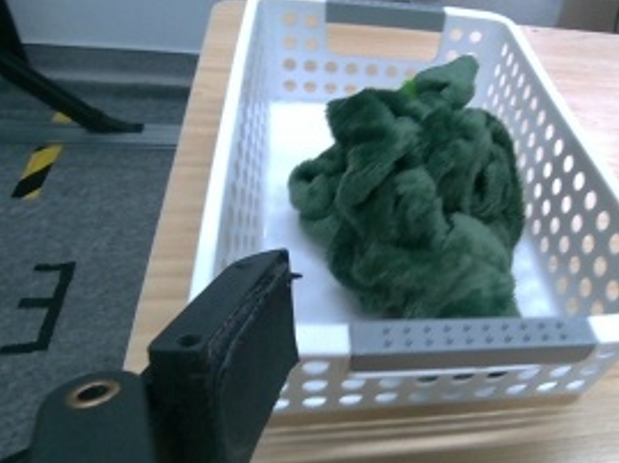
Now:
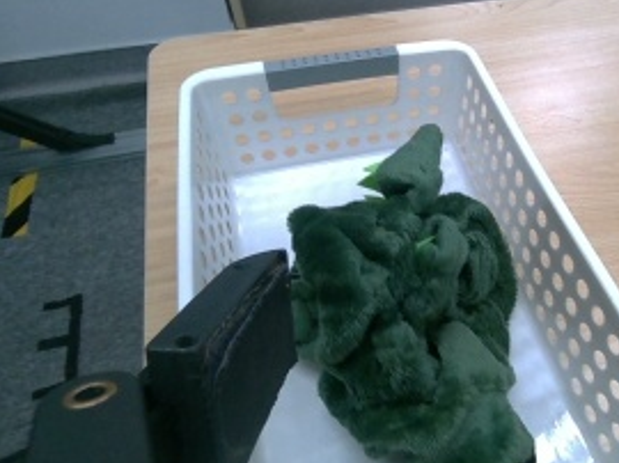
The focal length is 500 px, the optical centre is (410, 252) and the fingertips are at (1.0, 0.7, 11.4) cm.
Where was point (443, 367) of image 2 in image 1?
[453, 229]
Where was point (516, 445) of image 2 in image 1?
[513, 310]
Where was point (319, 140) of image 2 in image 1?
[358, 82]
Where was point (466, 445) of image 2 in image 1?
[465, 300]
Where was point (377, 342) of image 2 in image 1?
[398, 181]
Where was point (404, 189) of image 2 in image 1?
[440, 87]
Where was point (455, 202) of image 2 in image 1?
[482, 116]
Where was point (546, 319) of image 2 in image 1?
[550, 249]
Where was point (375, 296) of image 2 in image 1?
[405, 139]
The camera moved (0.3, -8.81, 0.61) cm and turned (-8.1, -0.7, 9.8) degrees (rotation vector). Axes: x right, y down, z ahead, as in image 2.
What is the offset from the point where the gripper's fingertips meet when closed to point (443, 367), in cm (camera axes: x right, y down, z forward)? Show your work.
In image 1: (453, 229)
Lens distortion: small
Without the rotation = (453, 229) rotated by (8.1, 0.7, -9.8) degrees = (449, 150)
Parallax in y = 150 − 367 = -217 px
Pixels from centre = 150 − 252 = -102 px
Depth = (focal length × move down − pixels from centre × move ahead) ÷ parallax = (500 × (-8.81) − (-102) × 0.61) ÷ (-217) = (-4405 − (-62.22)) ÷ (-217) = -4342.78 ÷ (-217) = 20.0 cm
Right of the camera = (x − centre x) × depth ÷ focal length = (443 − 410) × 20.0 ÷ 500 = 1.3 cm
Down from the camera = (y − centre y) × depth ÷ focal length = (367 − 252) × 20.0 ÷ 500 = 4.6 cm
From the fingertips = (right, down, depth) − fingertips = (1.3, 4.6, 20.0) − (1.0, 0.7, 11.4) = (0.3, 3.9, 8.6) cm
Between the fingers? no
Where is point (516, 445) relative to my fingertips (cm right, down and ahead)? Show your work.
In image 1: (513, 310)
Lens distortion: small
Without the rotation = (513, 310) rotated by (8.1, 0.7, -9.8) degrees = (521, 221)
Parallax in y = 221 − 445 = -224 px
Pixels from centre = 221 − 252 = -31 px
Depth = (focal length × move down − pixels from centre × move ahead) ÷ parallax = (500 × (-8.81) − (-31) × 0.61) ÷ (-224) = (-4405 − (-18.91)) ÷ (-224) = -4386.09 ÷ (-224) = 19.6 cm
Right of the camera = (x − centre x) × depth ÷ focal length = (516 − 410) × 19.6 ÷ 500 = 4.2 cm
Down from the camera = (y − centre y) × depth ÷ focal length = (445 − 252) × 19.6 ÷ 500 = 7.6 cm
From the fingertips = (right, down, depth) − fingertips = (4.2, 7.6, 19.6) − (1.0, 0.7, 11.4) = (3.2, 6.9, 8.2) cm
Between the fingers? no
